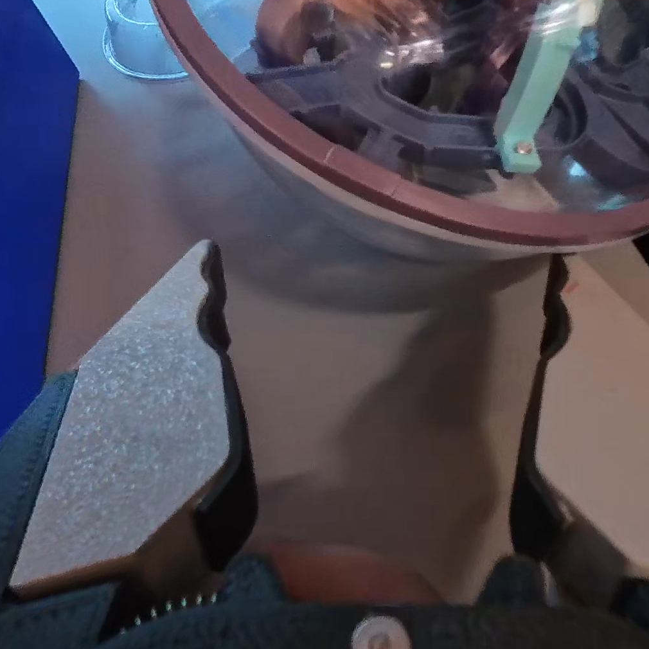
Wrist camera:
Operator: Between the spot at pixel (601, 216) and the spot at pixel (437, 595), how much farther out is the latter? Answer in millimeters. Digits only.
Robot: 52
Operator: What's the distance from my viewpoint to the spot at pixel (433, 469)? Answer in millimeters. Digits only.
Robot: 163
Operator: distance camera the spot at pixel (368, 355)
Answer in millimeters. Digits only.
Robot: 185
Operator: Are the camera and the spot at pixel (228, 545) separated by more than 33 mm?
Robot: yes
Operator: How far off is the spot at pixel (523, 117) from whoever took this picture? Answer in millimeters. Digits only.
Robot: 84
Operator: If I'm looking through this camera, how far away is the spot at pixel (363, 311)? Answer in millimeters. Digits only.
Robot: 193
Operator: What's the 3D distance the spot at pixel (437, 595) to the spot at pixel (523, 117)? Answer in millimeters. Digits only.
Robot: 129
